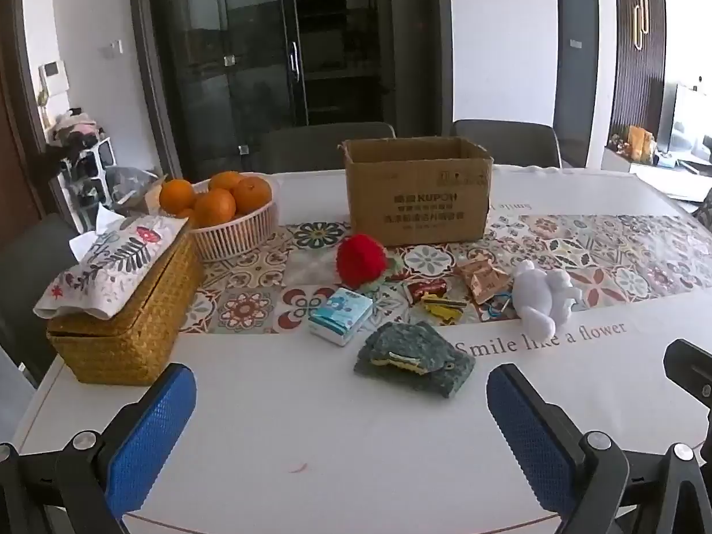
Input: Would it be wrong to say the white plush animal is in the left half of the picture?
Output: yes
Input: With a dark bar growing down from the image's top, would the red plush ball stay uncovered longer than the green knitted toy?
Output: no
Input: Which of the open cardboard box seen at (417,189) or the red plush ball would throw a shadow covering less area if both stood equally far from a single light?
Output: the red plush ball
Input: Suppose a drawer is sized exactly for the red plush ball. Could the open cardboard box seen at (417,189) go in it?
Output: no
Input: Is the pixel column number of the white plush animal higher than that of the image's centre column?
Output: yes
